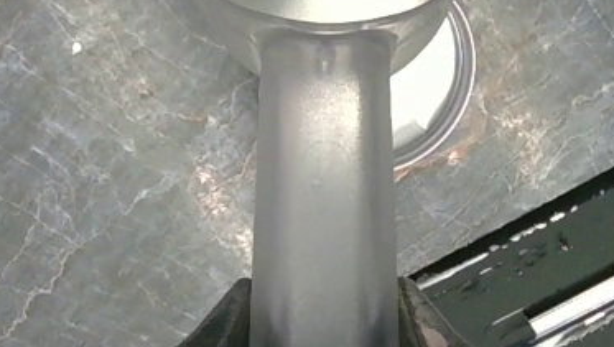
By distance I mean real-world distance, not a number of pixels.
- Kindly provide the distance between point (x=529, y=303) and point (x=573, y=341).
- approximately 3.4 centimetres
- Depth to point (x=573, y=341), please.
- approximately 35.0 centimetres
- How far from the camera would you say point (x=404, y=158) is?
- approximately 30.8 centimetres
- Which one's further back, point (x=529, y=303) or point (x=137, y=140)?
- point (x=529, y=303)
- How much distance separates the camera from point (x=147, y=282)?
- approximately 31.6 centimetres
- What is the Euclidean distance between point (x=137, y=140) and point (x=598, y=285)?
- approximately 22.8 centimetres
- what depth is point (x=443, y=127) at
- approximately 30.5 centimetres
